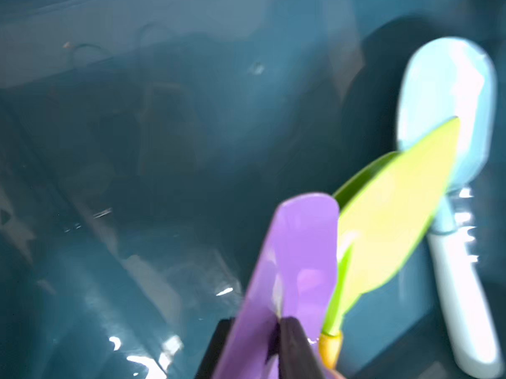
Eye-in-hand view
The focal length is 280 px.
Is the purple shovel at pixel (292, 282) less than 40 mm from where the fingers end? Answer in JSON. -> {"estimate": true}
